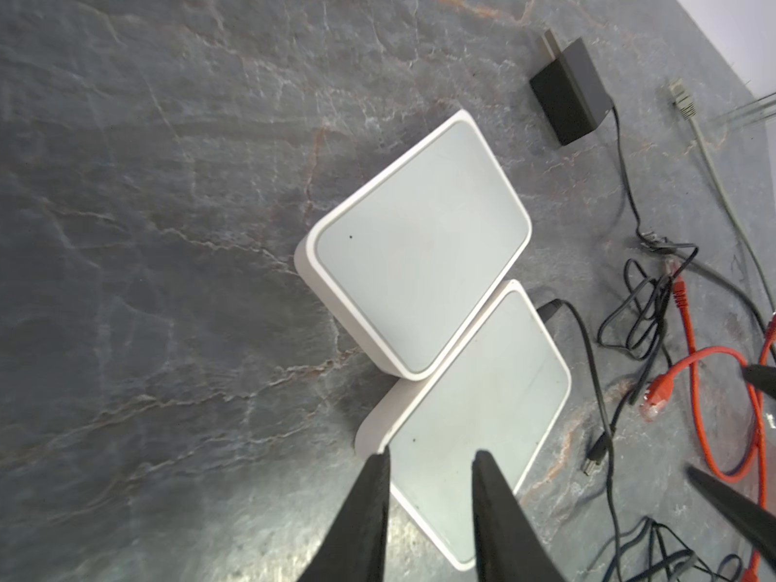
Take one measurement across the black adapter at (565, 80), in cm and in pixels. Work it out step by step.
Real size ≈ 6.8 cm
Opposite edges: (543, 36), (591, 131)
Apparent size = sqrt((591 - 543)^2 + (131 - 36)^2) = 106 px
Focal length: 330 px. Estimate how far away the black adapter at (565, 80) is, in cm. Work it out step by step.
Depth = focal length * real size / apparent size = 330 * 6.8 / 106 = 21.2 cm
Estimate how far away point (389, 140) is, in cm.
15.8
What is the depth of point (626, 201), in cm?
27.6
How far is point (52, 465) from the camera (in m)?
0.090
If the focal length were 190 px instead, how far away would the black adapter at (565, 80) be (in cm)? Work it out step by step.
Depth = focal length * real size / apparent size = 190 * 6.8 / 106 = 12.2 cm
